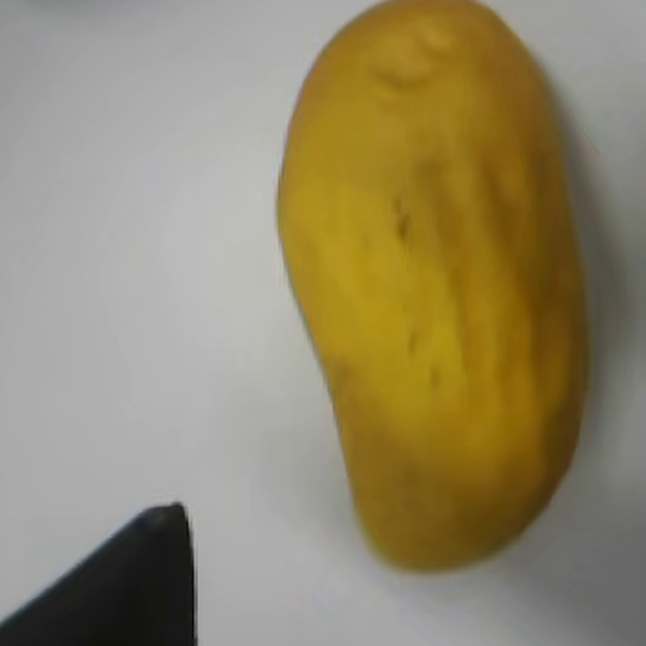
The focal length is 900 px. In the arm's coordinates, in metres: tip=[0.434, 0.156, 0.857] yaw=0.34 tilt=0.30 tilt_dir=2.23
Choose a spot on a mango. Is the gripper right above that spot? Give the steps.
Mango: at (438, 271)
Going straight down, the gripper lands at: (443, 494)
Error right in the picture ≈ -0.001 m
Error up in the picture ≈ 0.041 m
Picture right, in the arm's axes = (cos(yaw), sin(yaw)) = (cos(0.34), sin(0.34)) = (0.943, 0.333)
Picture up, in the arm's axes = (-sin(yaw), cos(yaw)) = (-0.333, 0.943)
Move = error right × picture right + error up × picture up = -0.001 × (0.943, 0.333) + 0.041 × (-0.333, 0.943) = (-0.015, 0.038) m
Target = tip + move = (0.434, 0.156) + (-0.015, 0.038) = (0.419, 0.194) m
Distance to move = √((-0.015)² + 0.038²) = 0.041 m
Lined up (within 0.02 m)? 0.041 ≥ 0.02, so no
